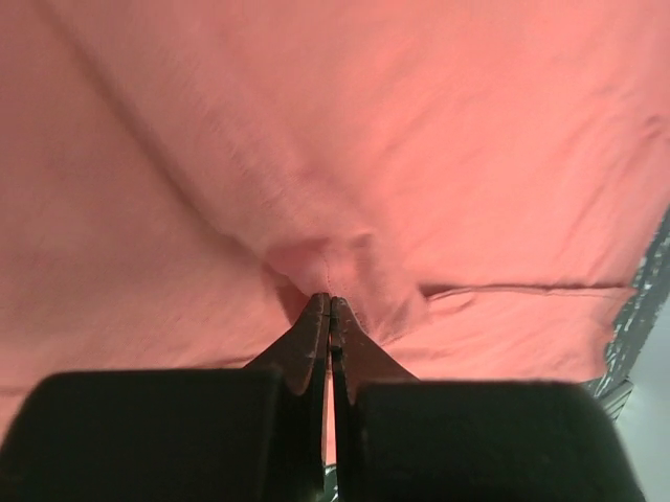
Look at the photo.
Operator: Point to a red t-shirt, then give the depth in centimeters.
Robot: (315, 256), 17.2 centimeters
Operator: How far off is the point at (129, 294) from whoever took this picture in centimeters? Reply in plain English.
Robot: In this image, the depth of the point at (129, 294) is roughly 14.4 centimeters.
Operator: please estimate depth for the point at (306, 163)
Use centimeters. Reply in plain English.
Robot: The distance between the lens and the point at (306, 163) is 16.1 centimeters.
